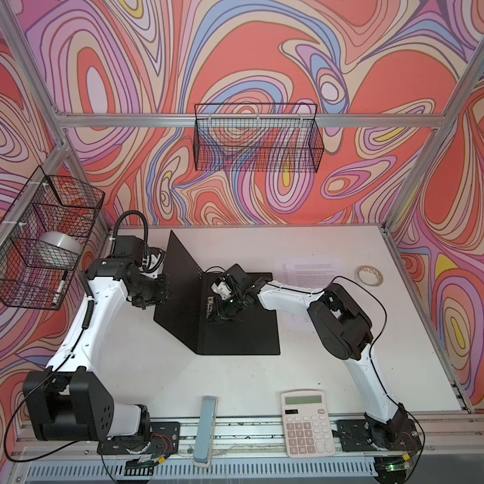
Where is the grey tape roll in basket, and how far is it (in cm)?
(55, 247), 70.6 cm
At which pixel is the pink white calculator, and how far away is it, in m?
(309, 432), 0.738 m
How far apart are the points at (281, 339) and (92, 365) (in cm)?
61.1
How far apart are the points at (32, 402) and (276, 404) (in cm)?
59.0
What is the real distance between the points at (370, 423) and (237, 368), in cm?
35.8
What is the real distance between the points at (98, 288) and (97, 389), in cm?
17.5
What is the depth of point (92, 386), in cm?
40.4
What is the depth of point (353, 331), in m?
0.580
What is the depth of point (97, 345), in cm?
45.7
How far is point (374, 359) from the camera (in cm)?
61.0
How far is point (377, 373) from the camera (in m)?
0.611
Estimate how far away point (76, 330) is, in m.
0.463
